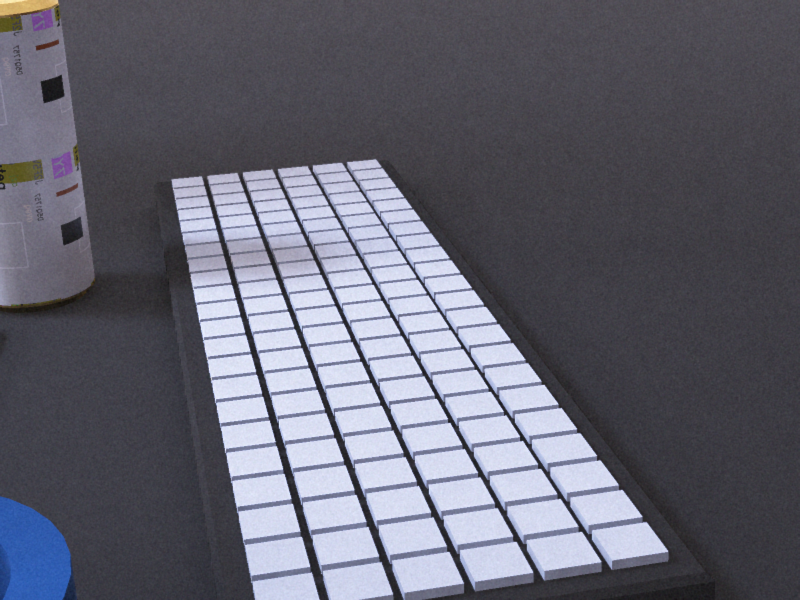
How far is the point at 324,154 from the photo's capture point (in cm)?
82.8

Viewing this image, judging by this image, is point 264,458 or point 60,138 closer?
point 264,458

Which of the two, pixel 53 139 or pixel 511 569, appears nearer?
pixel 511 569

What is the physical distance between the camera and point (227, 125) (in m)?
0.906

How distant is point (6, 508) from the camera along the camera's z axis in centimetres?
34.4

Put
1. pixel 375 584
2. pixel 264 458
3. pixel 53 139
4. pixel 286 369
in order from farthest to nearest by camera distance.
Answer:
pixel 53 139, pixel 286 369, pixel 264 458, pixel 375 584

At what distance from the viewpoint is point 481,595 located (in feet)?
1.179

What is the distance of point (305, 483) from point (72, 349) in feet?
0.609

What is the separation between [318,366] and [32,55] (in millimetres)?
188

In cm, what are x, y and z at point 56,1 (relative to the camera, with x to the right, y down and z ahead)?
(-14.5, -12.6, 57.9)

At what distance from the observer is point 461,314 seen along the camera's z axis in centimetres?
53.4

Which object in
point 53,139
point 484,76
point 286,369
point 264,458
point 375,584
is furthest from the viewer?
point 484,76

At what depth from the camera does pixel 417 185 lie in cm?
75.9

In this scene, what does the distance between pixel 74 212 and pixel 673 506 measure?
0.304m

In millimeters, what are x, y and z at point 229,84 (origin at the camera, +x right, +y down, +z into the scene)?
(-128, -161, 1024)

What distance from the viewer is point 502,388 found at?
47.2 cm

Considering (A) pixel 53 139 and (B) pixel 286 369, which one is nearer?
(B) pixel 286 369

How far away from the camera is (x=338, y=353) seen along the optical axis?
50.4cm

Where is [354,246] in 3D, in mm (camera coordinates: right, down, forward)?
(-21, -24, 624)

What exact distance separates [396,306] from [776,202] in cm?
25.7

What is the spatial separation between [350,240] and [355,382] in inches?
6.39

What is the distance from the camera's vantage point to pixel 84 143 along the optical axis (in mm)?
877

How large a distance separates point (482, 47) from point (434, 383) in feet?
2.227
